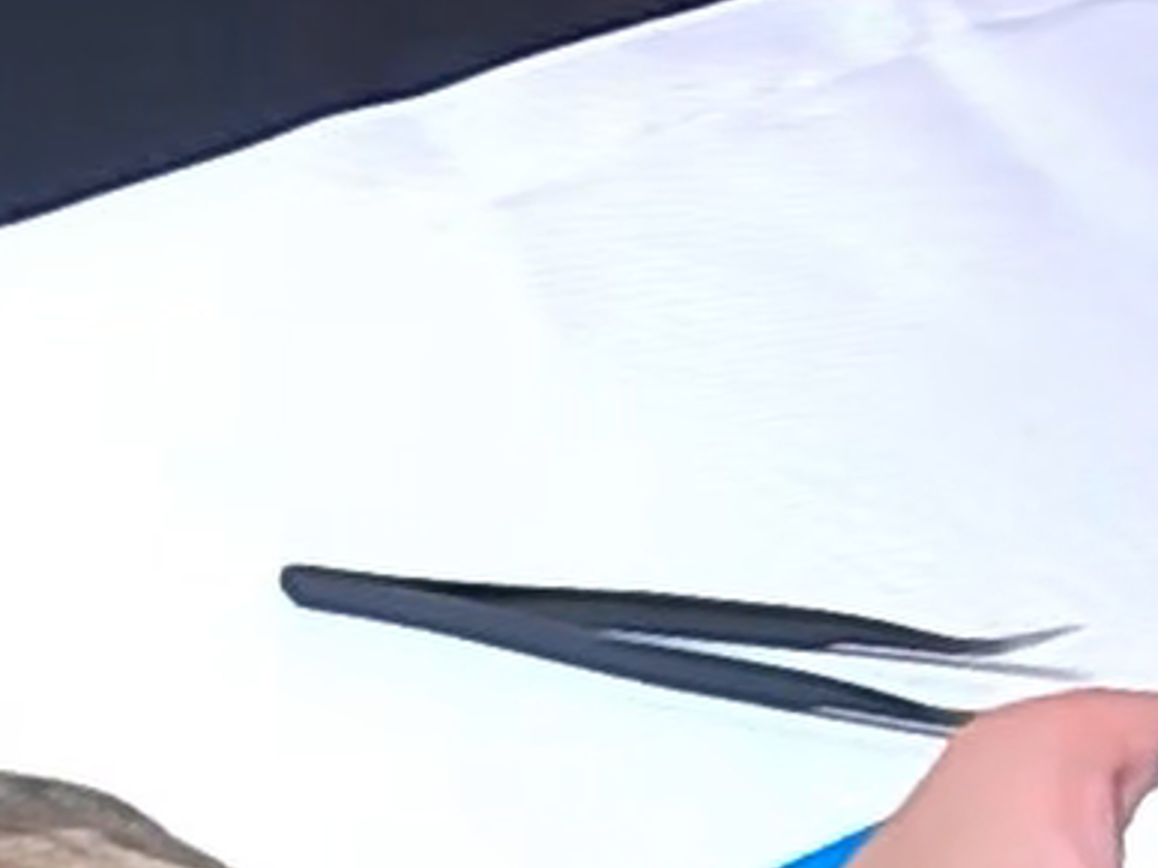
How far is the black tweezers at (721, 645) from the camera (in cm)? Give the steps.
Opposite edges: (277, 575), (1044, 645)
Actual span parallel to the image plane ≈ 11.3 cm
Span in the image = √((1044 - 277)² + (645 - 575)²) = 770 px
Focal length ≈ 2300 px
Depth = focal length · actual span / span in the image = 2300 · 11.3 / 770 = 33.8 cm
